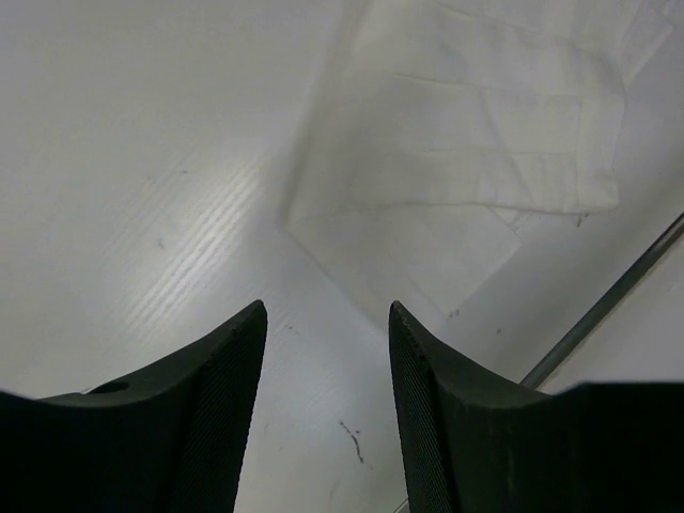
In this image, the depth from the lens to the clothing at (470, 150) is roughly 0.29 meters.
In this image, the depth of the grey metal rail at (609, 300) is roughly 0.32 meters.
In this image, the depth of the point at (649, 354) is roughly 0.34 meters.
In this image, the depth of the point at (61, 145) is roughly 0.25 meters.
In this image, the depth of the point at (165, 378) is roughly 0.08 meters.
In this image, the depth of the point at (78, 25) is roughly 0.24 meters.
